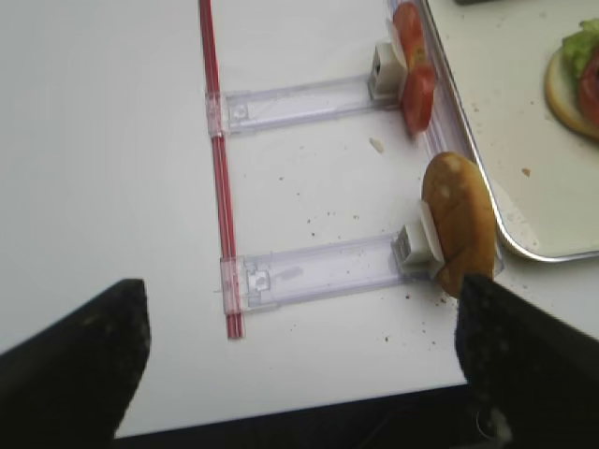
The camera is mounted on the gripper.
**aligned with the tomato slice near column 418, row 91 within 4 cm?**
no

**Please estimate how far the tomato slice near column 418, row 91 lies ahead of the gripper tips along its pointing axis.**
21.6 cm

